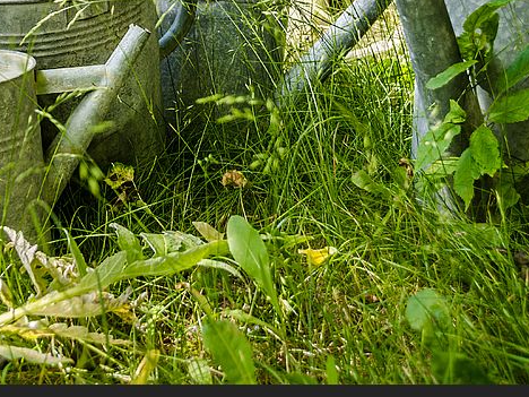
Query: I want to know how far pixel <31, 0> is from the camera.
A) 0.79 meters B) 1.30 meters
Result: B
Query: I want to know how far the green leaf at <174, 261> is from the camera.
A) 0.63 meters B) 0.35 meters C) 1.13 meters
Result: C
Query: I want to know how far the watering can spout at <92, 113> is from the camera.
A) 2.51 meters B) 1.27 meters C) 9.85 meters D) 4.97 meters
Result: B
